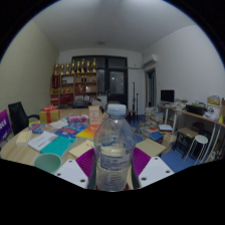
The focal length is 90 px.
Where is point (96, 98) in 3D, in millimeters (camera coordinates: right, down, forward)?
(-583, -472, 3116)

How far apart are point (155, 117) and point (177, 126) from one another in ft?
2.39

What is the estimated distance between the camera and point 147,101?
374.6 centimetres

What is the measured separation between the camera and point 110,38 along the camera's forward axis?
7.465ft

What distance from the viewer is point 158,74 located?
254.5 centimetres

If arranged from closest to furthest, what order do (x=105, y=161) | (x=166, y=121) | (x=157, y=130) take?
(x=105, y=161)
(x=157, y=130)
(x=166, y=121)

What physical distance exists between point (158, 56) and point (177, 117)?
2140 mm

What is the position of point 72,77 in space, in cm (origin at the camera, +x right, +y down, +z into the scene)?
(-152.5, -129.5, 289.9)

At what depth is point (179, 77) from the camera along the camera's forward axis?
1.62m

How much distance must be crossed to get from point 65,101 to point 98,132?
10.917 feet

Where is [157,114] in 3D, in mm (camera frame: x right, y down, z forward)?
(1059, 48, 1921)

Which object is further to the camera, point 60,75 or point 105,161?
point 60,75

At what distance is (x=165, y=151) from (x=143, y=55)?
3.92 meters

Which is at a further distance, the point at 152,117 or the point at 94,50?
the point at 94,50

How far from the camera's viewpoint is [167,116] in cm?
201.0

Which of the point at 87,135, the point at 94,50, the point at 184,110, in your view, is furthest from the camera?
the point at 94,50

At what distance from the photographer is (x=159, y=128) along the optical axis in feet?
5.68

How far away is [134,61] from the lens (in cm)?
343.1

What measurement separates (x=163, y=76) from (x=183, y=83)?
90.6 cm

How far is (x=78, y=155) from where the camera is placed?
299 mm

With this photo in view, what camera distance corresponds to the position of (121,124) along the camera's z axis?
0.342 feet

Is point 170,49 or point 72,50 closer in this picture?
point 170,49

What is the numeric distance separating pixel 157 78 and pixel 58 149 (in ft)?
10.65
